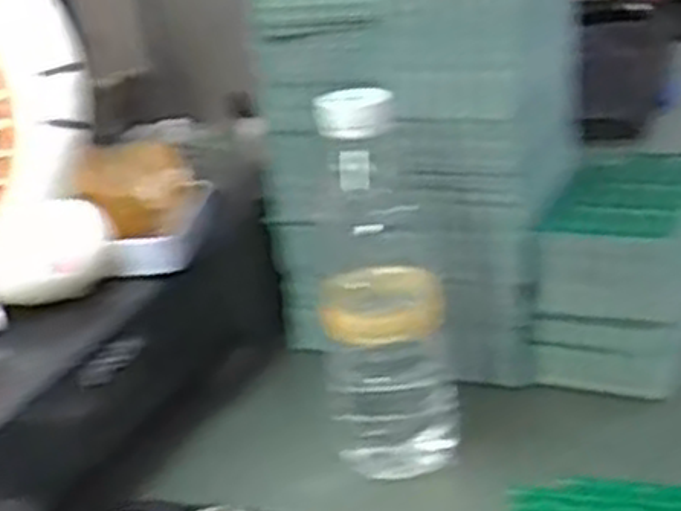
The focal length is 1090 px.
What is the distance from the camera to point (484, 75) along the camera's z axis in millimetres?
645

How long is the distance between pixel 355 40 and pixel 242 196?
0.535 ft

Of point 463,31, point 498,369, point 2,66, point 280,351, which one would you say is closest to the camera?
point 2,66

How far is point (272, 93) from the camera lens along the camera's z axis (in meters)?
0.736

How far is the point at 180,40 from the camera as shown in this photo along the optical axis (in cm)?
191.5

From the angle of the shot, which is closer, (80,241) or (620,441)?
(80,241)

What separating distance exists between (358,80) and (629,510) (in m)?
0.310

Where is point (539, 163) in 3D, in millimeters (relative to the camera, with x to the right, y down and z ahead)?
(128, -59, 699)

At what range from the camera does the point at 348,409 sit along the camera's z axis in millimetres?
648

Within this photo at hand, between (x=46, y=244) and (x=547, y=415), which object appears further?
(x=547, y=415)

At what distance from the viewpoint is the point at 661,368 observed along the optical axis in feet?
2.229

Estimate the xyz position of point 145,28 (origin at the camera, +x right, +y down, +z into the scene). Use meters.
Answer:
(-0.345, -0.404, 1.939)

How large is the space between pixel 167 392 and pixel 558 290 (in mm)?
261

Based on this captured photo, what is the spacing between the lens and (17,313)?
608 mm

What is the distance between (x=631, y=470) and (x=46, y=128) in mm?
512

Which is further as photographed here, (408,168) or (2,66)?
(408,168)

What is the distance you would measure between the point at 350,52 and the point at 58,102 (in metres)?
0.193

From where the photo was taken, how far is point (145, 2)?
75.46 inches

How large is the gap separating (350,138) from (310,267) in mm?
226

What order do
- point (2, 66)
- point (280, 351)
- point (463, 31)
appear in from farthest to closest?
point (280, 351) → point (463, 31) → point (2, 66)

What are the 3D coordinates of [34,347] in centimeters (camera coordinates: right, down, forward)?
(-16.9, 5.1, 60.4)

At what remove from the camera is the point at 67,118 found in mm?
601

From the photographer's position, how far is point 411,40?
0.663 meters
